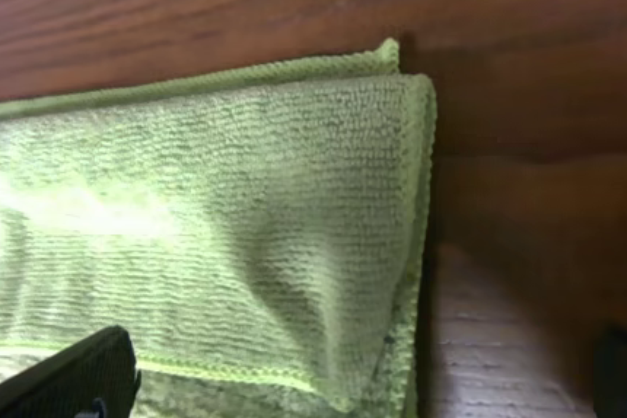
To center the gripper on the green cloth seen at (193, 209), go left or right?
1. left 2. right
1. left
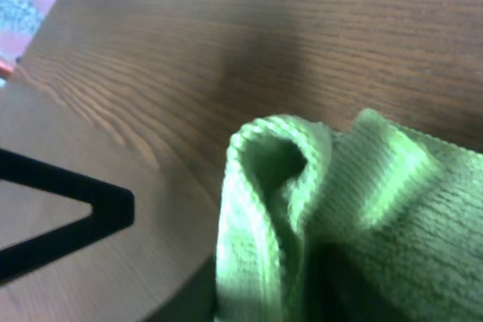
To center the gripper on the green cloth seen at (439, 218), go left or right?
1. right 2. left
1. right
